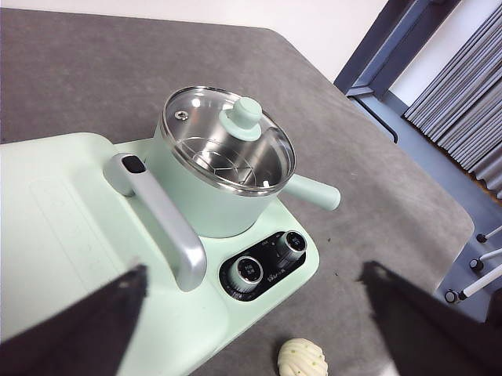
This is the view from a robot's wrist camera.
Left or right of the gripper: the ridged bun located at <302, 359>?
right
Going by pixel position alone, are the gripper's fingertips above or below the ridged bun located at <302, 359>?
above
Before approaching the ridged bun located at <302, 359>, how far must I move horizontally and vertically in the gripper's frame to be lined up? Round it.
2 inches right, 9 inches down
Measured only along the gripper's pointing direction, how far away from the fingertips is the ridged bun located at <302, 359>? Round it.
7 inches
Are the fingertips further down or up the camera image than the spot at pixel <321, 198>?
down
